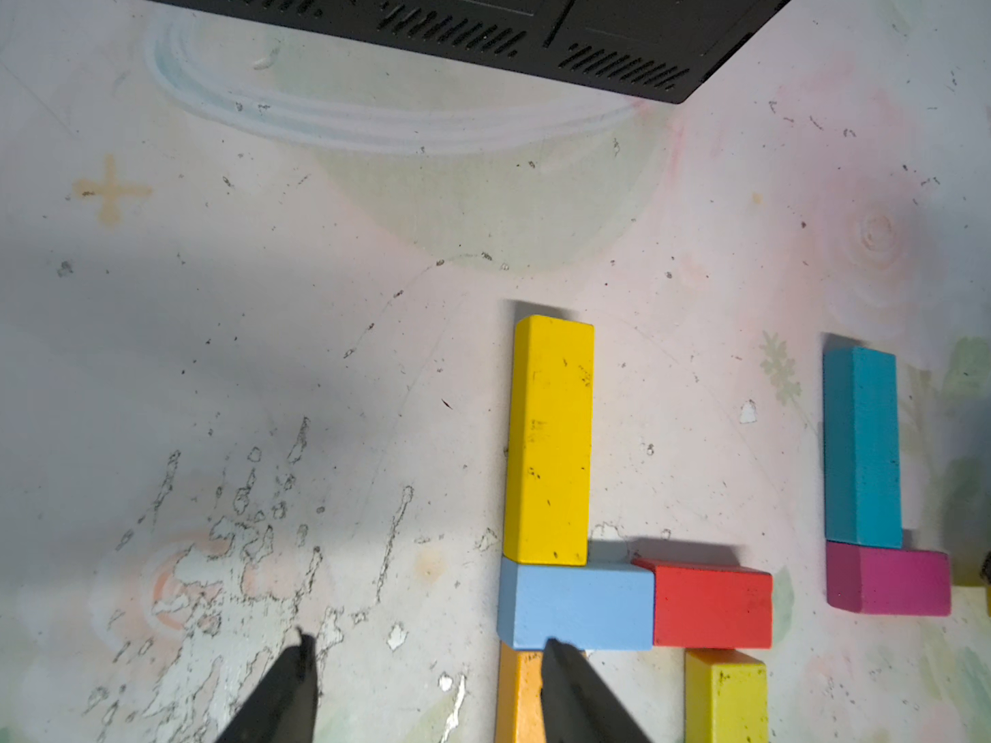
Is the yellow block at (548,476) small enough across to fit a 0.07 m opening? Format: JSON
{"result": true}
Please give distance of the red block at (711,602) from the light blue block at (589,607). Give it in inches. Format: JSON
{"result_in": 2.3}
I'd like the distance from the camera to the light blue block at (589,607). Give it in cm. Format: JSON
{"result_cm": 17.5}
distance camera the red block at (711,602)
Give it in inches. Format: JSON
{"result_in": 7.5}
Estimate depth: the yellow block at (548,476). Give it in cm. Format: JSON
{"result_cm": 17.7}
